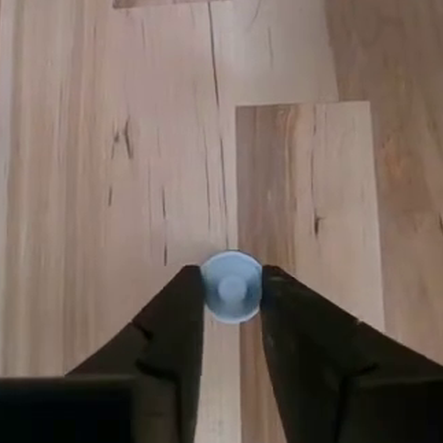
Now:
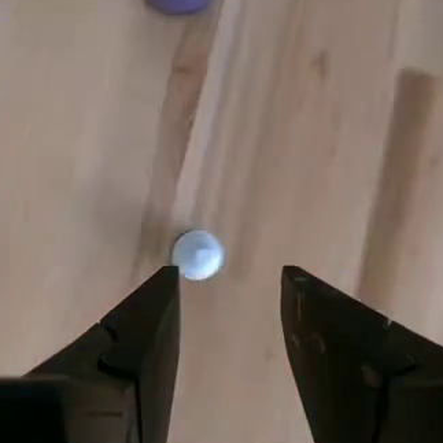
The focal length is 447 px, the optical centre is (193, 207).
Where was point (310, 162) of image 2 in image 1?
[138, 272]
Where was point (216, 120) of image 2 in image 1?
[8, 250]
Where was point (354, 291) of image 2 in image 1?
[239, 442]
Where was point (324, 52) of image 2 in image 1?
[128, 121]
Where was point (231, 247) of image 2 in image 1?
hidden
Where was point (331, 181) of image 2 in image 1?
hidden
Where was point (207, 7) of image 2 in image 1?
out of view
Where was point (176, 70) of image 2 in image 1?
out of view
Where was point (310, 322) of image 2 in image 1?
on the gripper
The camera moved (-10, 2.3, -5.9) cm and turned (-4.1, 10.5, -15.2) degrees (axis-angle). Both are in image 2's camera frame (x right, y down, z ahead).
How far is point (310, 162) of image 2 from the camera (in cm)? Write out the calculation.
Same point in image 1: (138, 272)
Lens distortion: small
Corrected for the turn = (138, 272) rotated by (4.1, -10.5, 15.2) degrees = (42, 214)
Parallax in x = 42 - 310 = -268 px
Pixels from centre = 42 - 193 = -151 px
Depth = (focal length · move right - pixels from centre · move ahead) / parallax = (447 · (-10) - (-151) · (-5.9)) / (-268) = (-4470 - 890.9) / (-268) = -5360.9 / (-268) = 20.0 cm
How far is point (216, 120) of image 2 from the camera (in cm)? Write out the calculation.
Same point in image 1: (8, 250)
Lens distortion: small
Corrected for the turn = (8, 250) rotated by (4.1, -10.5, 15.2) degrees = (-97, 154)
Parallax in x = -97 - 216 = -313 px
Pixels from centre = -97 - 193 = -290 px
Depth = (focal length · move right - pixels from centre · move ahead) / parallax = (447 · (-10) - (-290) · (-5.9)) / (-313) = (-4470 - 1711) / (-313) = -6181 / (-313) = 19.7 cm
